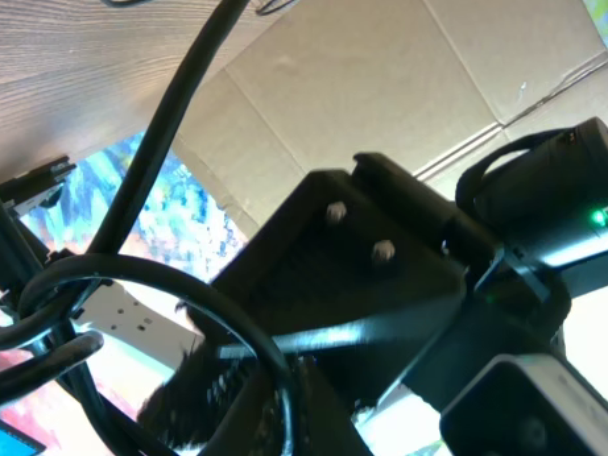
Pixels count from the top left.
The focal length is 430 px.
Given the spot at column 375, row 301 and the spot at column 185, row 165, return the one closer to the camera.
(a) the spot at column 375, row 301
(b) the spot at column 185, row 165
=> a
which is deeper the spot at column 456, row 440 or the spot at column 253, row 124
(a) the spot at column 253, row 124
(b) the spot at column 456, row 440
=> a
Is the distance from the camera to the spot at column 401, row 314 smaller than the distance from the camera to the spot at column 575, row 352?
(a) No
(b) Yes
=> b
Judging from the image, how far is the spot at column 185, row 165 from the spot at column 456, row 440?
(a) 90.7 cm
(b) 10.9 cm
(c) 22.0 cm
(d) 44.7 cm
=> a
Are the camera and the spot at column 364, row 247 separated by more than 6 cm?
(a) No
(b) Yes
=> b
